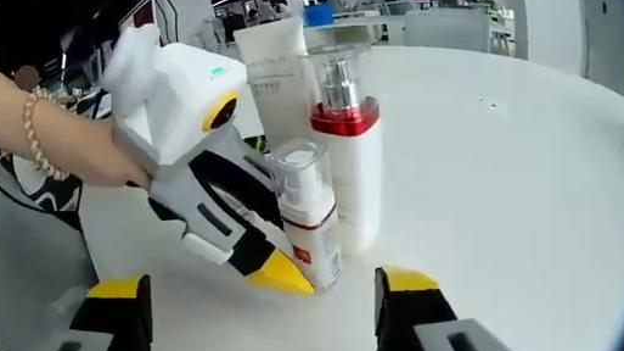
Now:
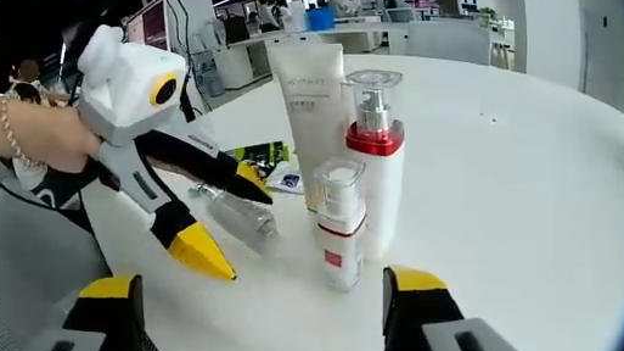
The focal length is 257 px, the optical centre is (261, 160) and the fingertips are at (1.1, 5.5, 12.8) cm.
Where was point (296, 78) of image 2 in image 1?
[259, 59]
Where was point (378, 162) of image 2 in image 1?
[348, 143]
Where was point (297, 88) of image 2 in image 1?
[261, 69]
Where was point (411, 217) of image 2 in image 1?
[399, 209]
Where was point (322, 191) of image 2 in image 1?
[283, 179]
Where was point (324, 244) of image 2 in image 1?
[291, 239]
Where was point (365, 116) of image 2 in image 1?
[329, 92]
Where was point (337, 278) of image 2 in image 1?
[311, 277]
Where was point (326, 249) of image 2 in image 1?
[294, 244]
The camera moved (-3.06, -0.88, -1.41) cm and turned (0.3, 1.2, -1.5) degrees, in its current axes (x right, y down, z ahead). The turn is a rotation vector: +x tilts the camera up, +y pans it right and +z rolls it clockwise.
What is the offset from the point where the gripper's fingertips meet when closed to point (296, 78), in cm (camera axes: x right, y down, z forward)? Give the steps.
Match in image 1: (259, 59)
Lens distortion: small
Without the rotation = (259, 59) rotated by (-0.3, -1.2, 1.5) degrees = (256, 60)
Parallax in x = 256 − 296 = -40 px
Pixels from centre = 256 − 261 = -5 px
Depth = (focal length × move right − pixels from centre × move ahead) ÷ parallax = (257 × (-3.06) − (-5) × (-1.41)) ÷ (-40) = (-786.42 − 7.05) ÷ (-40) = -793.47 ÷ (-40) = 19.8 cm
Right of the camera ≈ 2.8 cm
Down from the camera ≈ -6.6 cm
From the fingertips = (right, down, depth) − fingertips = (2.8, -6.6, 19.8) − (1.1, 5.5, 12.8) = (1.7, -12.1, 7.0) cm
Between the fingers? no
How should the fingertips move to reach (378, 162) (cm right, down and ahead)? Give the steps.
Match in image 1: (348, 143)
Lens distortion: too large to triangulate
Depth ≈ 15.8 cm
Right of the camera ≈ 7.8 cm
Down from the camera ≈ 0.1 cm
From the fingertips = (right, down, depth) − fingertips = (7.8, 0.1, 15.8) − (1.1, 5.5, 12.8) = (6.7, -5.4, 3.0) cm
Between the fingers? no
